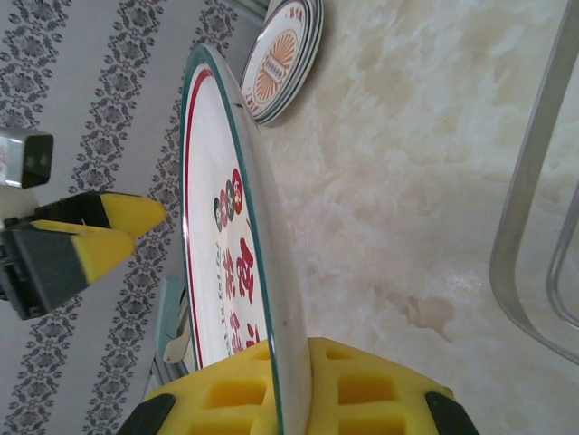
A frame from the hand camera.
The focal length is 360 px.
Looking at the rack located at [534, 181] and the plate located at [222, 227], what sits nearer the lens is the plate.
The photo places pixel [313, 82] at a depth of 19 inches.
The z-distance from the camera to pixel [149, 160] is 27 inches.
